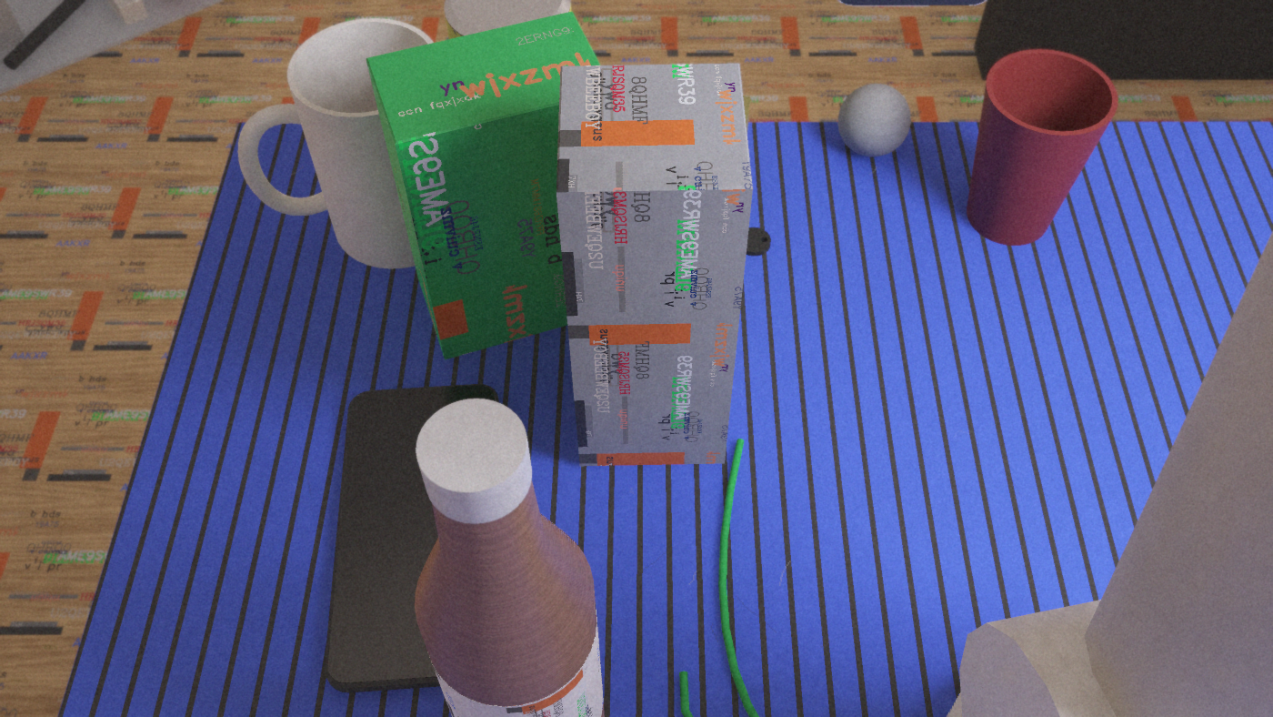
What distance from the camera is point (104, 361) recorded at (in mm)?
1692

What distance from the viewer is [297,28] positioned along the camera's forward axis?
214.1cm

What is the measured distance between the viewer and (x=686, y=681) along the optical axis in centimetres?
51.3

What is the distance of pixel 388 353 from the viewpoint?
0.625 meters

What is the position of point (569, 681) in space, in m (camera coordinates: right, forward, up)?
(-0.023, 0.399, -0.110)

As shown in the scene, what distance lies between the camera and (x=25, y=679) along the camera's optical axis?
141.0 centimetres

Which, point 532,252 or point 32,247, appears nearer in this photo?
point 532,252

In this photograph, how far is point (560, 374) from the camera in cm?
61.7

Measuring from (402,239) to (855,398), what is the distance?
259 millimetres

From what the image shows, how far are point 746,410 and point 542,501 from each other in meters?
0.115

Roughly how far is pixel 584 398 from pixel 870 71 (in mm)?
1670

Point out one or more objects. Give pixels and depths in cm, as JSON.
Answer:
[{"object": "box", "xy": [653, 256], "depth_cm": 45.7}, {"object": "bottle", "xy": [501, 577], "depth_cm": 34.8}]

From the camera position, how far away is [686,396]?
0.535m

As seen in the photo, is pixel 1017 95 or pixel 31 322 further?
pixel 31 322

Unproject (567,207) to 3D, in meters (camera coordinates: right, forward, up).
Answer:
(-0.025, 0.435, 0.056)

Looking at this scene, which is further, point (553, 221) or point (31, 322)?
point (31, 322)

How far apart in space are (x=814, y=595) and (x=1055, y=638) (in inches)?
6.53

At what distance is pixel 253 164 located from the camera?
0.615 meters
